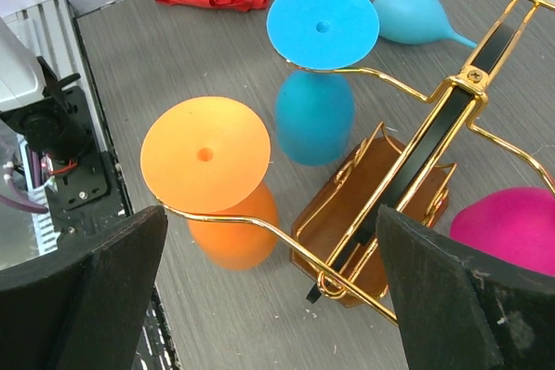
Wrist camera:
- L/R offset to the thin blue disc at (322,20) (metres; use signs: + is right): 0.034
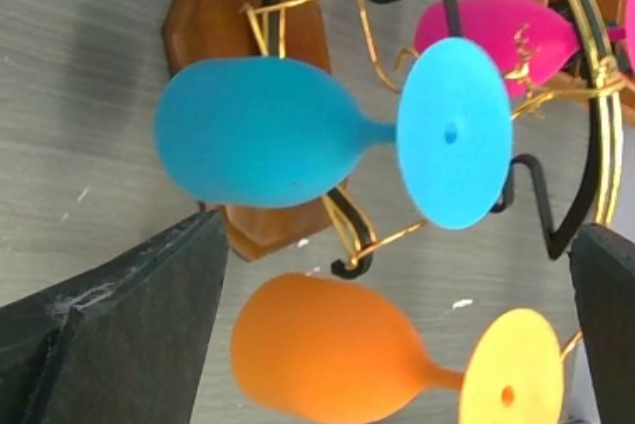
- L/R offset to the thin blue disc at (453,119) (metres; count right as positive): 0.020
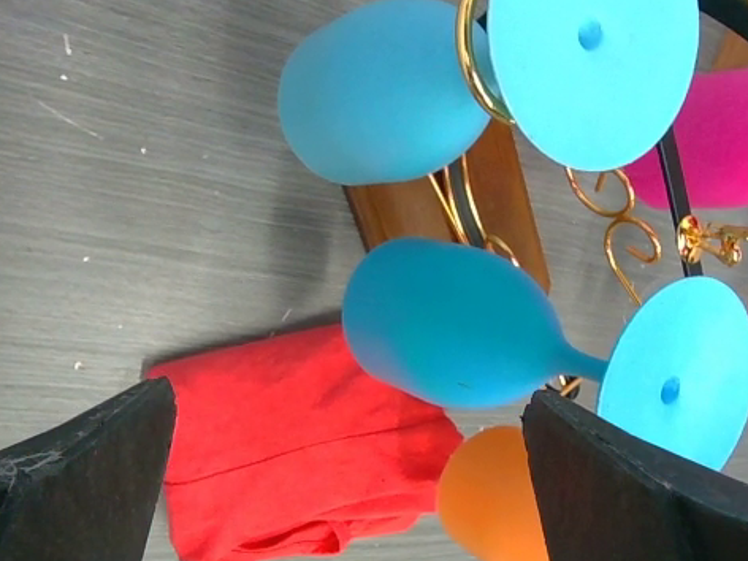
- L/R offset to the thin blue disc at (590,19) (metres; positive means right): 0.067
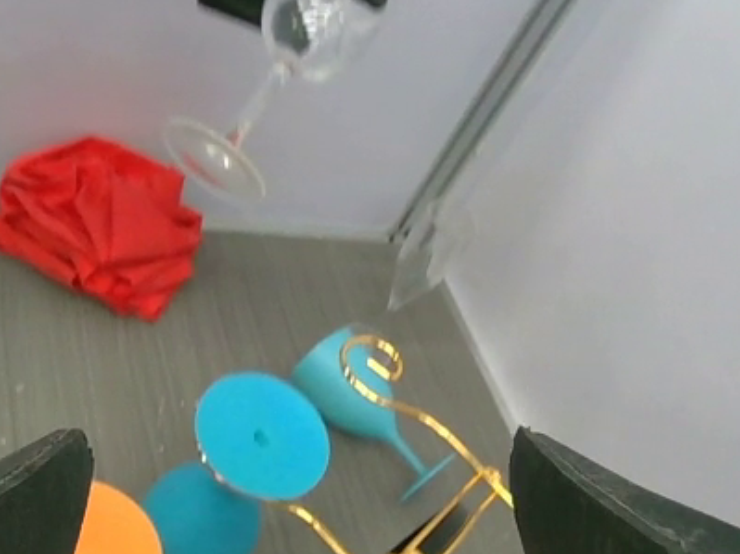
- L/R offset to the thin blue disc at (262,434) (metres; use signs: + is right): -0.022
